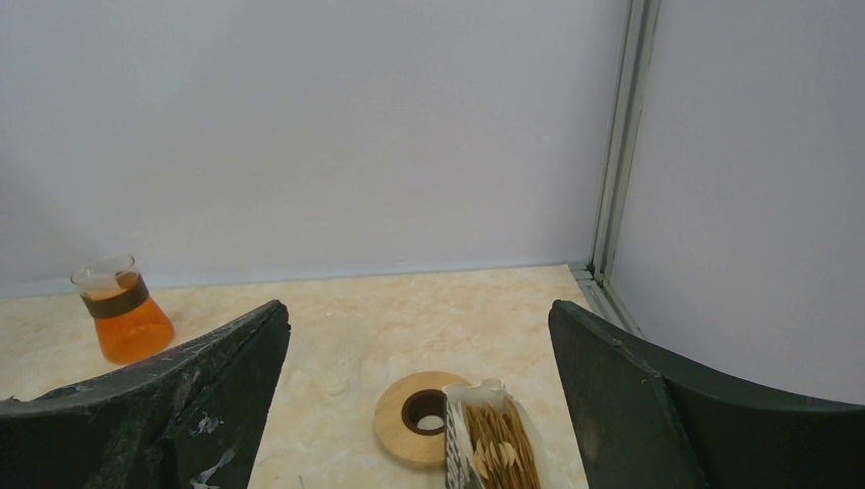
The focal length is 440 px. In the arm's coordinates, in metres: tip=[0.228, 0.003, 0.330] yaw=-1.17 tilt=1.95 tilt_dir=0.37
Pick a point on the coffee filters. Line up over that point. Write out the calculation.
Coffee filters: pixel (502, 448)
Where the gripper would land: below the image
Error right in the image ≈ 0.047 m
Error up in the image ≈ 0.103 m
Image right, in the arm's axes = (cos(yaw), sin(yaw)) = (cos(-1.17), sin(-1.17)) = (0.390, -0.921)
Image up, in the arm's axes = (-sin(yaw), cos(yaw)) = (0.921, 0.390)
Move = error right × image right + error up × image up = 0.047 × (0.390, -0.921) + 0.103 × (0.921, 0.390) = (0.113, -0.003) m
Target = tip + move = (0.228, 0.003) + (0.113, -0.003) = (0.341, 0.000) m
Length of the move = √(0.113² + (-0.003)²) = 0.113 m
Lined up before the move (within 0.02 m)? 0.113 ≥ 0.02, so no
